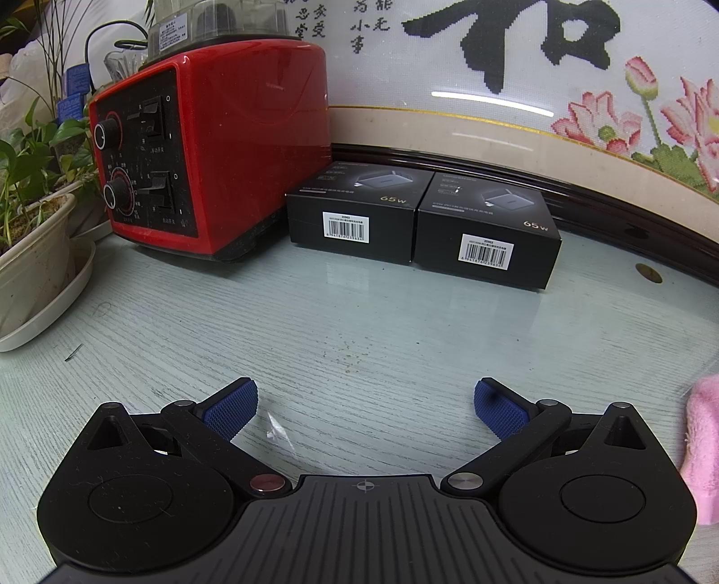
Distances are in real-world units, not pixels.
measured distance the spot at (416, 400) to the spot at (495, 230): 0.123 m
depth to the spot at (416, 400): 0.157 m
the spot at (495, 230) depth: 0.205 m
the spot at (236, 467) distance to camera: 0.062 m
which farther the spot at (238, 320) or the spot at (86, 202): The spot at (86, 202)
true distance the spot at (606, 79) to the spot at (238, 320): 0.407 m
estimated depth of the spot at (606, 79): 0.217 m
